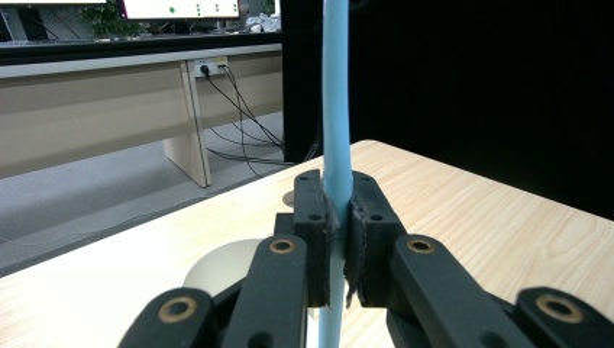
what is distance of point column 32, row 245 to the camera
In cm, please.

137.6 cm

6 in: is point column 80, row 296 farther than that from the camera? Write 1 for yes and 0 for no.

1

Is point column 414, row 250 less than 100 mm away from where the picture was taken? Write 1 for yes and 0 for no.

1

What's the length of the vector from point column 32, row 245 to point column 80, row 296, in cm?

149.4 cm

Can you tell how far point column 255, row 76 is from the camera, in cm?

170.1 cm

